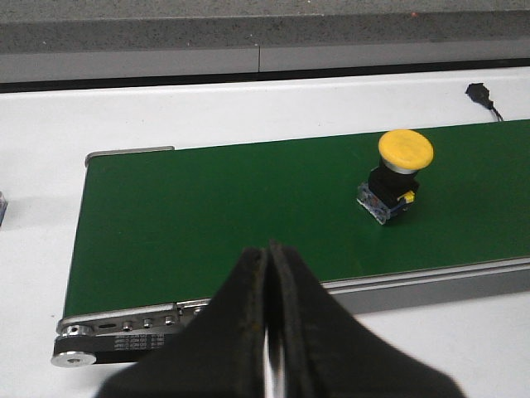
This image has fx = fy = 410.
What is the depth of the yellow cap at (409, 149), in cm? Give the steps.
Real size ≈ 3.7 cm
Endpoints: (378, 149), (433, 149)
Apparent size = 433 − 378 = 55 px
Depth = focal length × real size ÷ apparent size = 410 × 3.7 ÷ 55 = 27.6 cm
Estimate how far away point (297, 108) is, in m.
0.527
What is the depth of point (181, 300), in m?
0.290
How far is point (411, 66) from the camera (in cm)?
58.0
